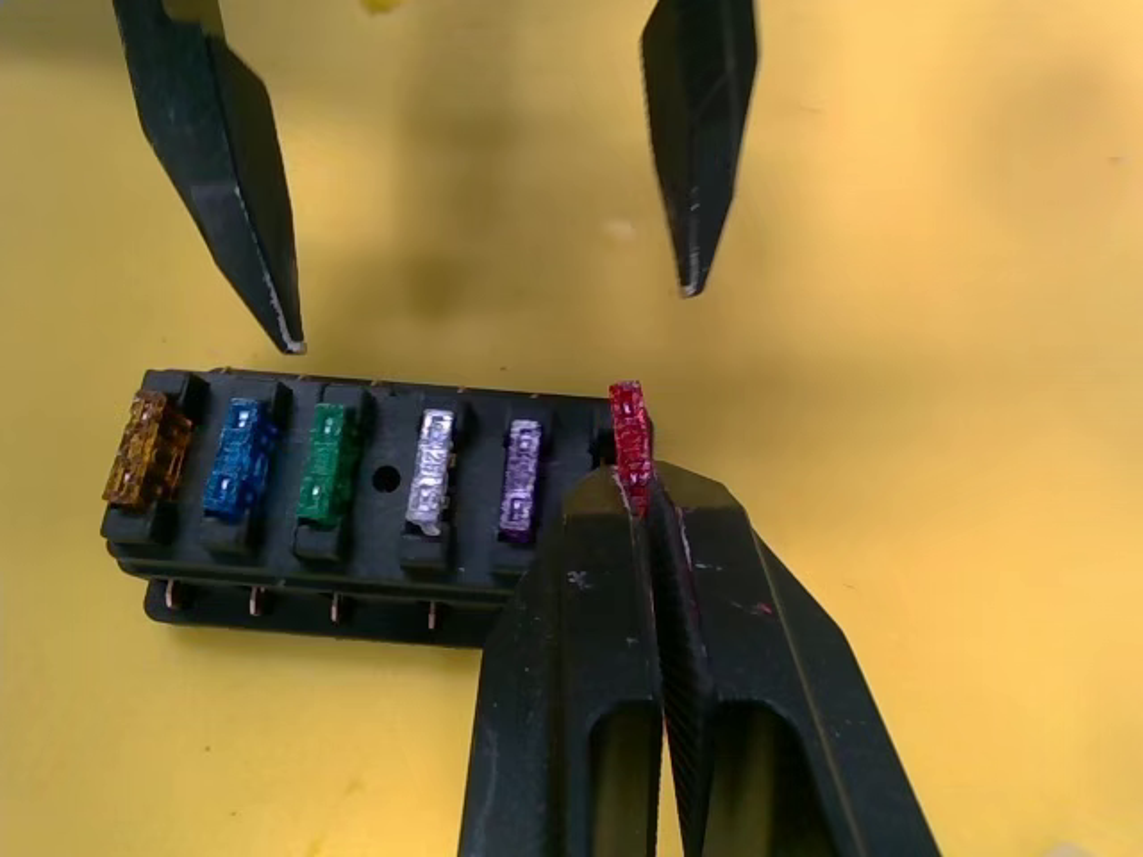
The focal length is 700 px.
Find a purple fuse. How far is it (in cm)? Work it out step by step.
Position in the image: (518, 504)
Edge pixels: (514, 541), (526, 421)
Size in the image = sqrt((526 - 514)**2 + (541 - 421)**2) = 121 px
True size ~ 1.9 cm
Depth = focal length * true size / size in the image = 700 * 1.9 / 121 = 11.0 cm
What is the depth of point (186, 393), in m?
0.117
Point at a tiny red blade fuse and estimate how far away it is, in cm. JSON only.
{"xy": [629, 411], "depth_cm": 10.7}
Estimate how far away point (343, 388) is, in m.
0.117
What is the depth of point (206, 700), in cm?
13.0
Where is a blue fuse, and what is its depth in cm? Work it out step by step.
Position in the image: (236, 486)
Edge pixels: (226, 520), (260, 401)
Size in the image = sqrt((260 - 226)**2 + (520 - 401)**2) = 124 px
True size ~ 2.0 cm
Depth = focal length * true size / size in the image = 700 * 2.0 / 124 = 11.3 cm
